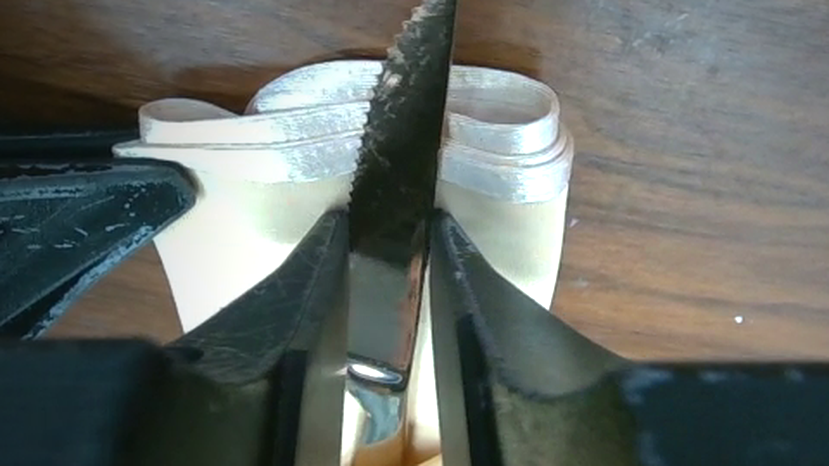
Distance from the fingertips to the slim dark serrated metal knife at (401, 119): 1.2 inches.
